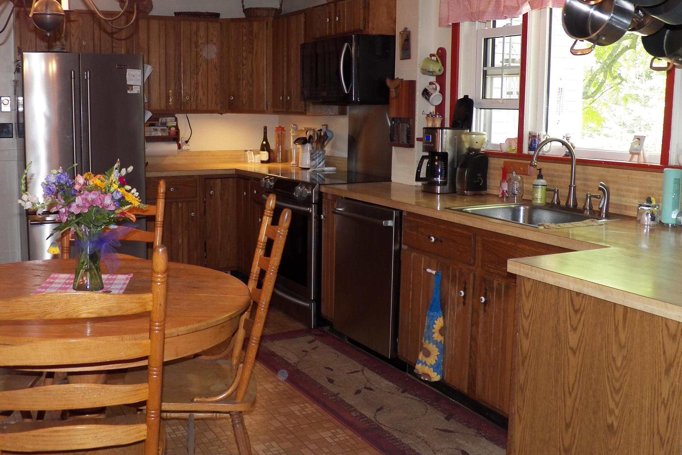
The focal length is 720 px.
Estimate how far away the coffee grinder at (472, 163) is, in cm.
409.7
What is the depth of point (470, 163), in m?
4.035
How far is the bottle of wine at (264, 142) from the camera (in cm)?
606.1
